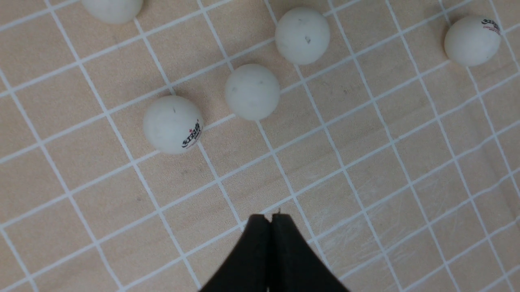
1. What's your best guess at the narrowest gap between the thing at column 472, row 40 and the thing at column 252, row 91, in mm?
150
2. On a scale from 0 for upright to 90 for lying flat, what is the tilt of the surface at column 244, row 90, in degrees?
71
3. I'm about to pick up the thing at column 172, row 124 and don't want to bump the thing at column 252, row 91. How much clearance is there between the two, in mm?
20
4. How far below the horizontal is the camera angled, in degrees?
78
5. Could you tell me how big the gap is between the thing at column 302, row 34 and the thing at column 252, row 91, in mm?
20
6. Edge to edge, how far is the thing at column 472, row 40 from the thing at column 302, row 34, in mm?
109
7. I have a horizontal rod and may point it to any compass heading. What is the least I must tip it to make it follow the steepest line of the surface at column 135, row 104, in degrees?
0
